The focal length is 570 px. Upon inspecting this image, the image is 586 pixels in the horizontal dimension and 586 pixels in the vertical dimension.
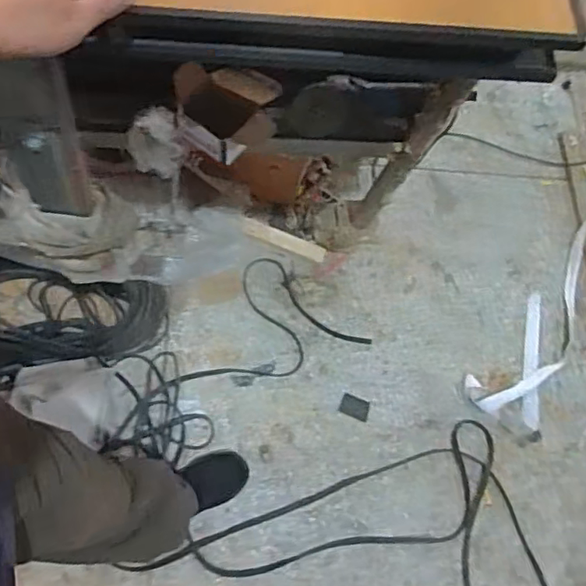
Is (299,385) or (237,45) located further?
(299,385)

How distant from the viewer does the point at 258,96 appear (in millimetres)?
1015

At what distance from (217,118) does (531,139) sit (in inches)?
46.87

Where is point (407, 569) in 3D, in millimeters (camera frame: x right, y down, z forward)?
(249, 625, 1382)

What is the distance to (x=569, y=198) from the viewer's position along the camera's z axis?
173.6 centimetres

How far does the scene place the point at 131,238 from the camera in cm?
96.3

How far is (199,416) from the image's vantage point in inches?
54.48

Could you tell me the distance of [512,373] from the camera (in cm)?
153.7

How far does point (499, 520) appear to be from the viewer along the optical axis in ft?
4.756

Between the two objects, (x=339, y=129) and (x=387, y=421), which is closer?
(x=339, y=129)

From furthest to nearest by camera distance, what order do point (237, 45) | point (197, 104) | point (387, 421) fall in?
point (387, 421), point (197, 104), point (237, 45)

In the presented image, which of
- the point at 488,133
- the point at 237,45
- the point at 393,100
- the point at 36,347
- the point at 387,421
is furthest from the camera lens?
the point at 488,133

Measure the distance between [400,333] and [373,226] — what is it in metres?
0.302

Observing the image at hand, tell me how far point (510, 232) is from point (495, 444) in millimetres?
573

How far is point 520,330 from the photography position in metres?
1.585

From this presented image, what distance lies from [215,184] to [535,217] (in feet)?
2.977

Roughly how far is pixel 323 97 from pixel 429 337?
76.1 cm

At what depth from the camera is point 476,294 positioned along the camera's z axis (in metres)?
1.599

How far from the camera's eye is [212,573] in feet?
4.270

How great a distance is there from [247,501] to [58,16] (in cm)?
115.7

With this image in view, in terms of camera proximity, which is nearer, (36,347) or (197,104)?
(197,104)

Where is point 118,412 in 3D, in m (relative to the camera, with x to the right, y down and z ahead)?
(-0.414, 0.279, 1.320)

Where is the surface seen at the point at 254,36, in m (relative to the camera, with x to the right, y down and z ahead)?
(-0.040, -0.254, 0.554)
